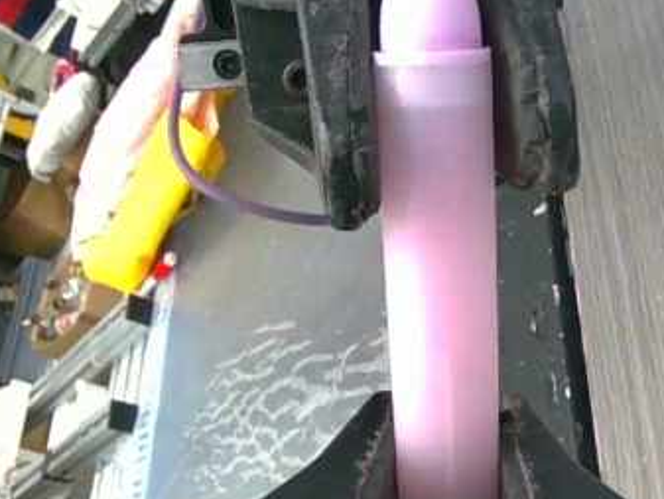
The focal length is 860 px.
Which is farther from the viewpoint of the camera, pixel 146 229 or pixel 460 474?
pixel 146 229

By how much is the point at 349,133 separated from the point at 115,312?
2.723ft

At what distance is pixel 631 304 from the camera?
39.3 centimetres

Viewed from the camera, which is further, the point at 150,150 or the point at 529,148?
the point at 150,150

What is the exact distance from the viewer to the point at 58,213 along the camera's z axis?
4127 mm

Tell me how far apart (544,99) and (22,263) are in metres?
4.418

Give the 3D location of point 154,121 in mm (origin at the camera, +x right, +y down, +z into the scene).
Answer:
(-171, -126, 894)

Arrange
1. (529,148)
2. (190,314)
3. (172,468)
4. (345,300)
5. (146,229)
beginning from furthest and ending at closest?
1. (146,229)
2. (190,314)
3. (172,468)
4. (345,300)
5. (529,148)

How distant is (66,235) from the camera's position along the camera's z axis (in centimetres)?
412.5

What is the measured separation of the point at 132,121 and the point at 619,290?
64.4 centimetres

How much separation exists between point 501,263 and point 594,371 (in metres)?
0.103

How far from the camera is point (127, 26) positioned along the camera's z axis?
148.0 centimetres

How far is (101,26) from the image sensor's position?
147.1 centimetres

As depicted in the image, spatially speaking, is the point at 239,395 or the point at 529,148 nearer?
the point at 529,148

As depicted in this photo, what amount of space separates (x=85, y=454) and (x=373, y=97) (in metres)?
0.832

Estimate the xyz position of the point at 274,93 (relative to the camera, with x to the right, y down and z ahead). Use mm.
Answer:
(-10, -28, 161)

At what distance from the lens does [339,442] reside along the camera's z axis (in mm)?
115

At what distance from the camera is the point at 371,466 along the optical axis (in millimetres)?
105

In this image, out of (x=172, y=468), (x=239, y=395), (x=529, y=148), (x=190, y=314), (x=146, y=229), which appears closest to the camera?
(x=529, y=148)

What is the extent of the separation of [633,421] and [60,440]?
0.691 meters

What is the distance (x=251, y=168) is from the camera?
830mm

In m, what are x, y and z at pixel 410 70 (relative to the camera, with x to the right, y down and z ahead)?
(0.009, -0.020, 0.097)

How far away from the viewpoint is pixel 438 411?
0.363 feet
